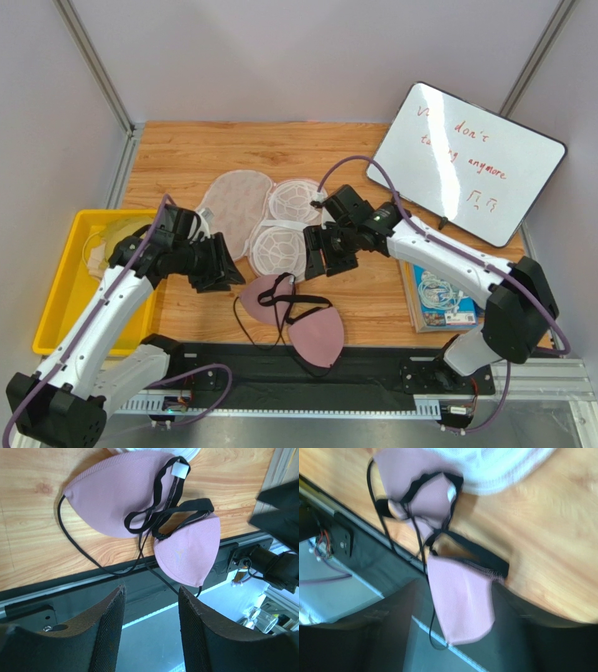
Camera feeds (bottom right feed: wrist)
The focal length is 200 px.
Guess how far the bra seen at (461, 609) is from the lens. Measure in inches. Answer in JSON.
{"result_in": 11.0}
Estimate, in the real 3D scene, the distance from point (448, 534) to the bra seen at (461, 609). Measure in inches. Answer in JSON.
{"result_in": 4.2}
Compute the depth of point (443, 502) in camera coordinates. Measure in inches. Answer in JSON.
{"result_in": 9.8}
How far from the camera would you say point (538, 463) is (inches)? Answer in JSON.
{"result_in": 7.4}
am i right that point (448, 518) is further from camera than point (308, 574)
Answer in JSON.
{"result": false}
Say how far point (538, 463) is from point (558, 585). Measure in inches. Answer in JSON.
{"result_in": 5.5}
